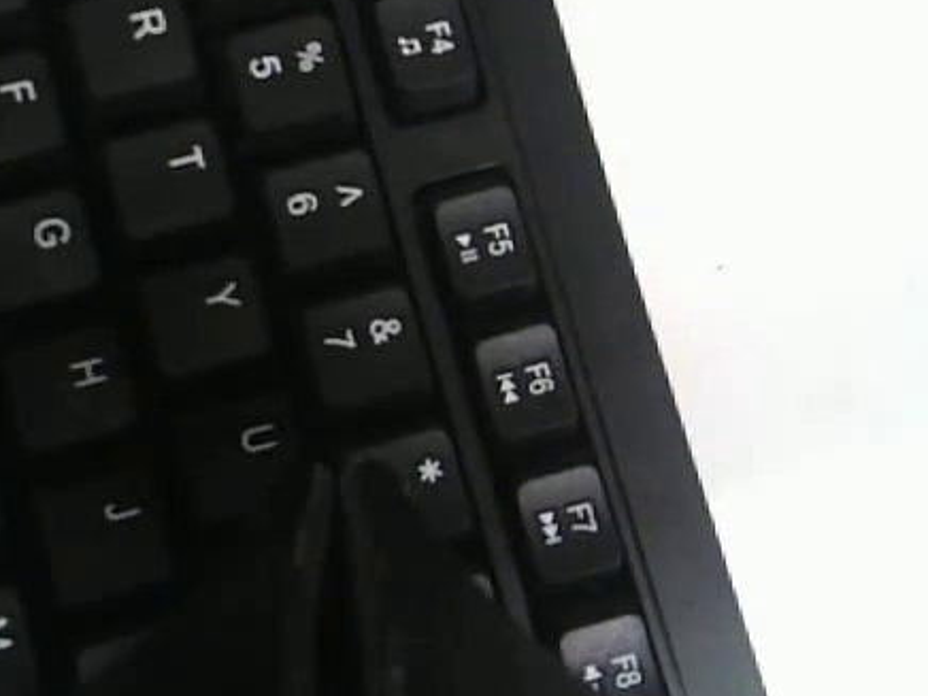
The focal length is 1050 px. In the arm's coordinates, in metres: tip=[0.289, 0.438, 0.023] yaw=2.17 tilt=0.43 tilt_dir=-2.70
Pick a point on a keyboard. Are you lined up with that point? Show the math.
Keyboard: at (94, 171)
Going straight down, the gripper lands at: (324, 572)
Offset right in the picture ≈ -0.031 m
Offset up in the picture ≈ 0.052 m
Picture right, in the arm's axes = (cos(yaw), sin(yaw)) = (cos(2.17), sin(2.17)) = (-0.564, 0.826)
Picture up, in the arm's axes = (-sin(yaw), cos(yaw)) = (-0.826, -0.564)
Move = offset right × picture right + offset up × picture up = -0.031 × (-0.564, 0.826) + 0.052 × (-0.826, -0.564) = (-0.025, -0.055) m
Target = tip + move = (0.289, 0.438) + (-0.025, -0.055) = (0.264, 0.383) m
Distance to move = √((-0.025)² + (-0.055)²) = 0.060 m
Lined up (within 0.02 m)? 0.060 ≥ 0.02, so no
